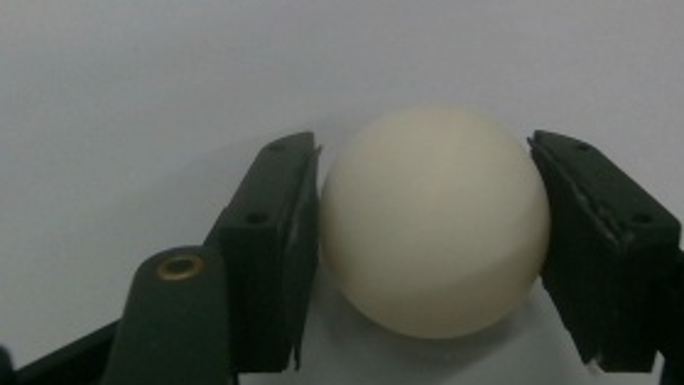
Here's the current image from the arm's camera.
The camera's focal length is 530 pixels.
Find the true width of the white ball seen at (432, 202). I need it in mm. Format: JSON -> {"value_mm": 34}
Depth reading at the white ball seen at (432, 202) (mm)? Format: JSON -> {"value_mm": 75}
